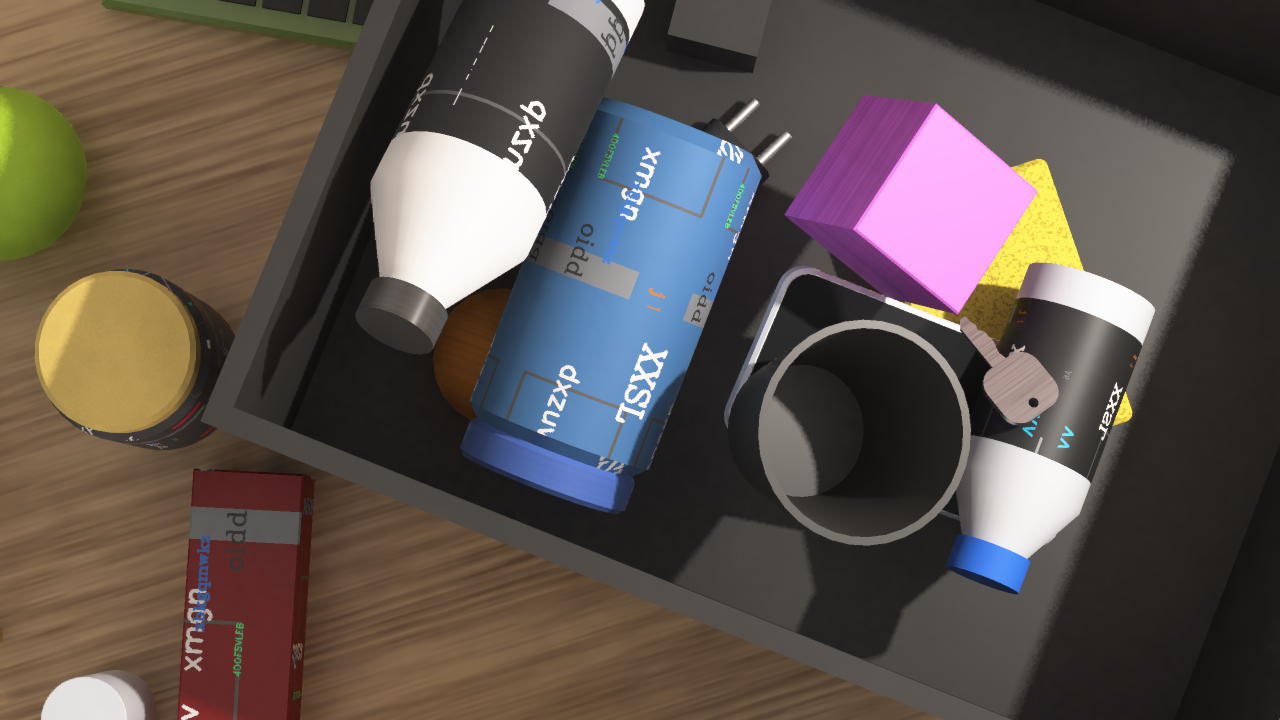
[INFO] range the jar @ (610,307) to the block @ (911,202): 11.7 cm
[INFO] range the bottle @ (484,153) to the point at (52,321): 18.5 cm
[INFO] range the point at (891,473) to the key @ (1012,379): 5.9 cm
